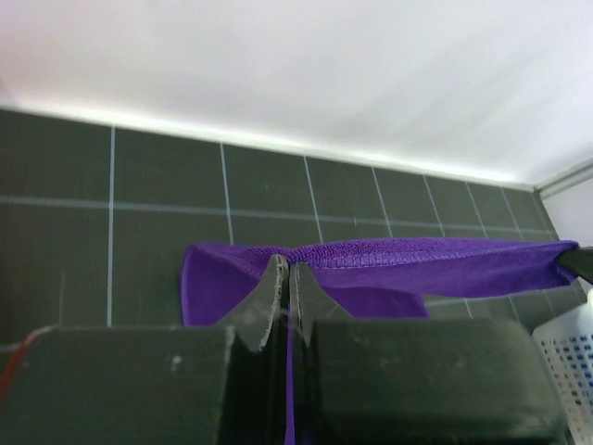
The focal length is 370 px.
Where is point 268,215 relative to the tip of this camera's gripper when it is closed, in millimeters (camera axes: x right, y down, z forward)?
(-27, -28, 231)

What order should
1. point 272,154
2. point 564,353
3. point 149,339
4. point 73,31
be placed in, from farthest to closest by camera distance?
point 564,353 > point 272,154 > point 73,31 > point 149,339

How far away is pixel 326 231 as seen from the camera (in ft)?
1.348

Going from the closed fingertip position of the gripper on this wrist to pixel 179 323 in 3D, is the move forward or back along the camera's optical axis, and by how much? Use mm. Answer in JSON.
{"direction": "forward", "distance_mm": 144}

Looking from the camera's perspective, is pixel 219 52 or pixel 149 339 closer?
pixel 149 339

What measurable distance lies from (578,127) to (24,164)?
28.10 inches

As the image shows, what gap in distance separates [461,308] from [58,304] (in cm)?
44.1

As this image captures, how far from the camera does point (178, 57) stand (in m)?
0.300

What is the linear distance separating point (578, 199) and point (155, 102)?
80.0 centimetres

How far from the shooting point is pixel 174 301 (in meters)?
0.298

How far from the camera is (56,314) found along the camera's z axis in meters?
0.255

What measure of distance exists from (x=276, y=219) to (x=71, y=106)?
0.701 ft

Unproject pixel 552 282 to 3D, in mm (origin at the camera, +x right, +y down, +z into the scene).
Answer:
(224, 51, 316)

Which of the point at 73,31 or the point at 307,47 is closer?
the point at 73,31

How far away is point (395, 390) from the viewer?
30 mm

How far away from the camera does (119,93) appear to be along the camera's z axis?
0.320 metres

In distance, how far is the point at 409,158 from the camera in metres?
0.534

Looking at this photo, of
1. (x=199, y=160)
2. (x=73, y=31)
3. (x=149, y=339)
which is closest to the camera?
(x=149, y=339)

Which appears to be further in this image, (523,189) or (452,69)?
(523,189)

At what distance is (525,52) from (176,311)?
16.95 inches

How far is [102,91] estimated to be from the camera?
31.4 cm

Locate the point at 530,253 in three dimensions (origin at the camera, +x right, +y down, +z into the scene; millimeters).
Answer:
(186, 23, 288)

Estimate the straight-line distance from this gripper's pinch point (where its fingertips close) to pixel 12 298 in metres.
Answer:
0.217

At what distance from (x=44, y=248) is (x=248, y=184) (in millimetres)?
189

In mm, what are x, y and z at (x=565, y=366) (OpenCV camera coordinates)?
(343, 182, 460)

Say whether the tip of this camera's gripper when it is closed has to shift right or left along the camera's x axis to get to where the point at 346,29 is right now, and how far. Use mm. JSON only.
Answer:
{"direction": "right", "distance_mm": 45}

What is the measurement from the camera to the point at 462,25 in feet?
1.081
